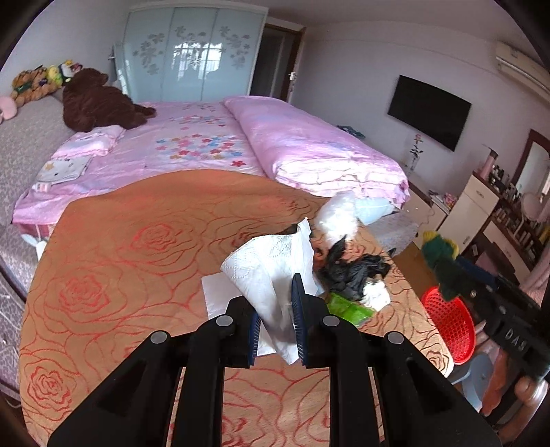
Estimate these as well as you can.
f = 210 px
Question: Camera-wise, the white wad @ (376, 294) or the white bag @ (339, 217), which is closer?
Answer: the white wad

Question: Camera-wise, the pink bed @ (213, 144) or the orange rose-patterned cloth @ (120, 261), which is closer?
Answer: the orange rose-patterned cloth

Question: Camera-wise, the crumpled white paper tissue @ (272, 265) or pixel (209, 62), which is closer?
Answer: the crumpled white paper tissue @ (272, 265)

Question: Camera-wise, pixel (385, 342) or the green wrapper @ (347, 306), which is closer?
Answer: pixel (385, 342)

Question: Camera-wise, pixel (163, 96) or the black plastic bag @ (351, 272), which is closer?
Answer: the black plastic bag @ (351, 272)

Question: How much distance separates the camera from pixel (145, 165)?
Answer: ~0.690 metres

